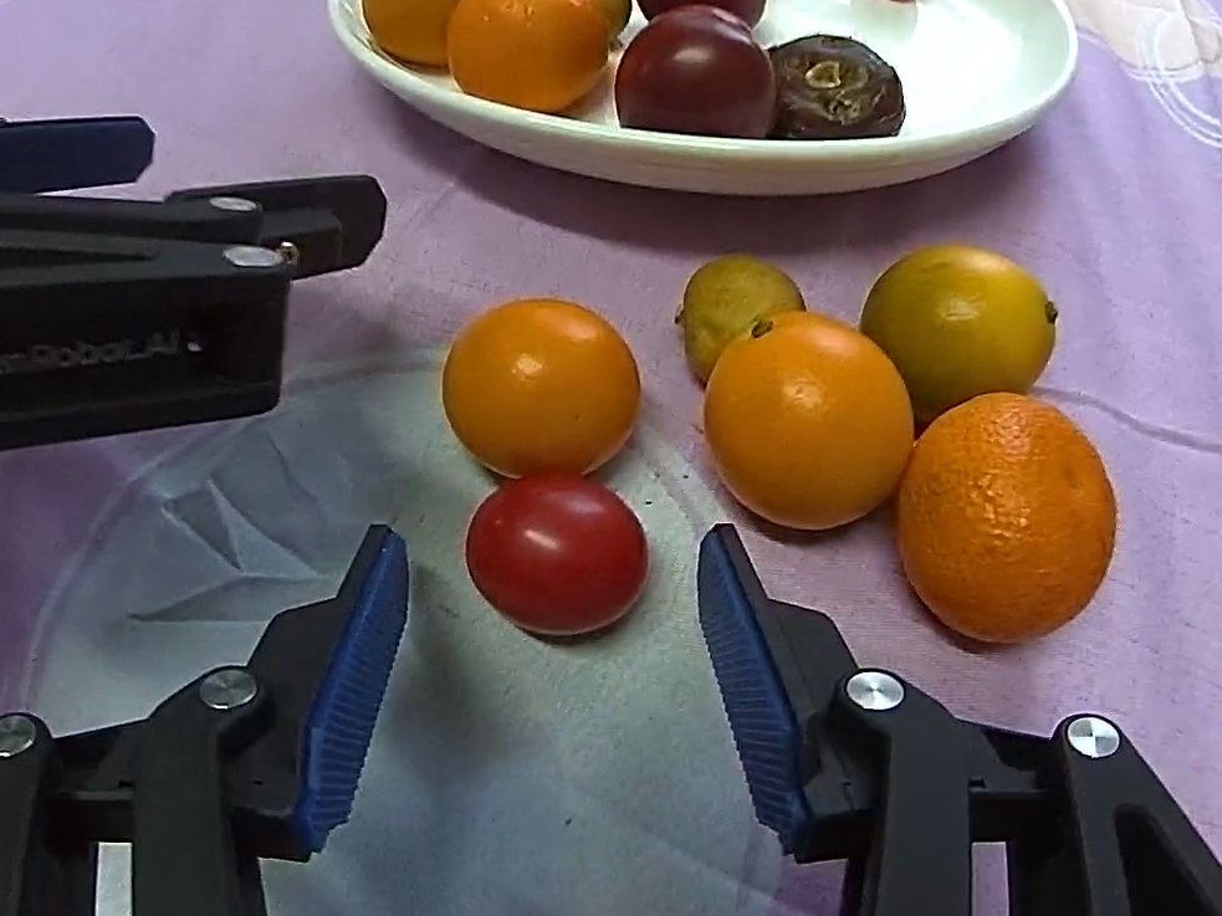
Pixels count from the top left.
Judging by the image, how wide do you think the cherry tomato @ column 553, row 549 is? about 30 millimetres
What is the Euclidean distance between the white plate @ column 982, row 45 and the cherry tomato @ column 553, row 549? about 233 millimetres
Looking at this photo, what's the depth of the cherry tomato @ column 553, row 549? about 119 millimetres
Give me the depth of the white plate @ column 982, row 45. about 226 millimetres
